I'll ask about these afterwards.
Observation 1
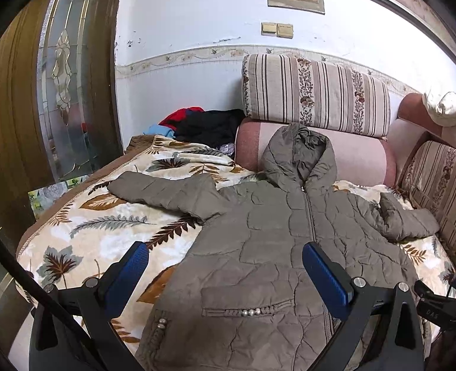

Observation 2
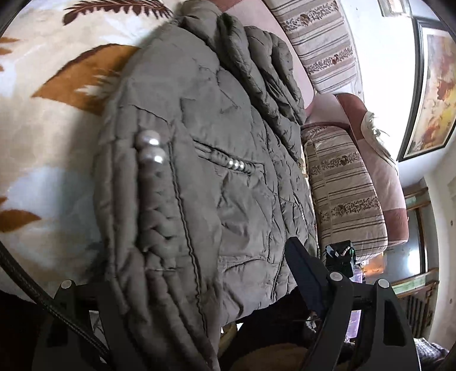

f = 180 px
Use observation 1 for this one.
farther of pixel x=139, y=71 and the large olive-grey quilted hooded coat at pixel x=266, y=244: pixel x=139, y=71
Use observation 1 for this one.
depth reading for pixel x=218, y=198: 434 millimetres
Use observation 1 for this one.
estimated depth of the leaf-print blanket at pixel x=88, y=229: 365 millimetres
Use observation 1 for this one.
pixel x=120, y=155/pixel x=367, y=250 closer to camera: pixel x=367, y=250
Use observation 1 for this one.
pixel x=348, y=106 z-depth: 636 millimetres
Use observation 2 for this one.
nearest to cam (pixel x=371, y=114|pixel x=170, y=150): pixel x=170, y=150
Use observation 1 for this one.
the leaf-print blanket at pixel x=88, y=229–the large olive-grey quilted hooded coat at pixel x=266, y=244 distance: 441 millimetres
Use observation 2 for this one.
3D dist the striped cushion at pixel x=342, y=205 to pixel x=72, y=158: 904 millimetres
